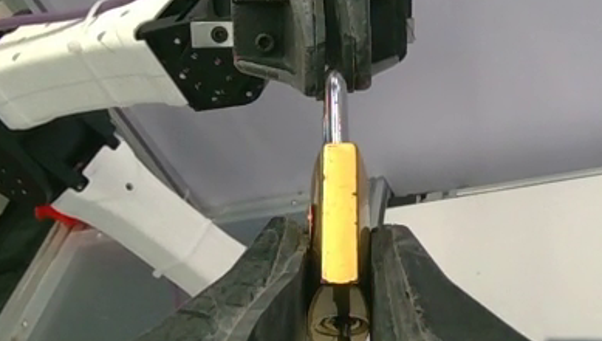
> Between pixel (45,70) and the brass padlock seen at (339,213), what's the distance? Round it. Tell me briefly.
About 14 inches, straight-line.
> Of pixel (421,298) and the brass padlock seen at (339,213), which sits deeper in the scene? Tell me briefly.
The brass padlock seen at (339,213) is more distant.
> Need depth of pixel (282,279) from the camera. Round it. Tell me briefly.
Estimated at 4 inches.
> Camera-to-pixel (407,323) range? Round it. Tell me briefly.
Approximately 3 inches.
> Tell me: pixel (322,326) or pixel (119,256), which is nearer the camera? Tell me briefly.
Pixel (322,326) is closer.
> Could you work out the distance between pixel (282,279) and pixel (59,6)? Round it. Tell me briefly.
Around 30 inches.
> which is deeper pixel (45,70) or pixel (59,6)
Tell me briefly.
Pixel (59,6) is deeper.
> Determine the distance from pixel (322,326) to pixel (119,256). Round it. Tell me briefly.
~36 inches
